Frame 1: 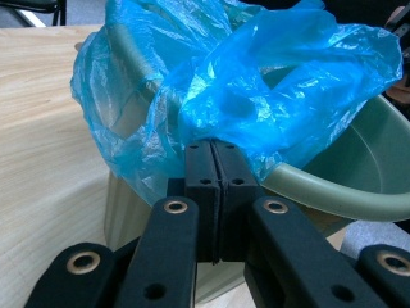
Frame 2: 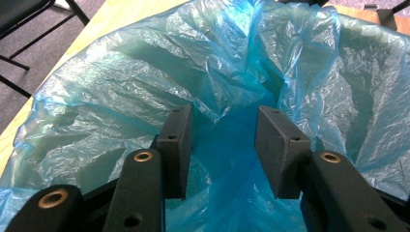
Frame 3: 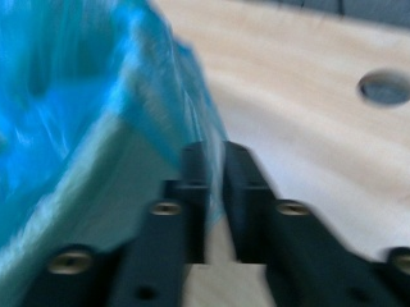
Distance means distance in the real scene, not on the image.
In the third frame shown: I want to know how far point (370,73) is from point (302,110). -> Approximately 8.4 cm.
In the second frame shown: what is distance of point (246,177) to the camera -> Approximately 12.3 cm.
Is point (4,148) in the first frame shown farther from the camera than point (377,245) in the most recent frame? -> Yes.
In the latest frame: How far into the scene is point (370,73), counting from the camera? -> Approximately 31.1 cm.
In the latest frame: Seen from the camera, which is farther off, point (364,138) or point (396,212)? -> Point (364,138).
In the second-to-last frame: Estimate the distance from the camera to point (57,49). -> Approximately 123.9 cm.
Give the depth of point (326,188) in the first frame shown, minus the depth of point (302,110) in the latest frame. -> -19.1 cm.
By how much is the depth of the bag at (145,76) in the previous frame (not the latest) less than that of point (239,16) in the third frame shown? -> 29.4 cm.
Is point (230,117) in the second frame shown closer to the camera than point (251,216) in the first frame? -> No.
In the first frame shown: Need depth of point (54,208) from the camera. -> Approximately 26.2 cm.
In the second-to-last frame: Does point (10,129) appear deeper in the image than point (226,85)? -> Yes.
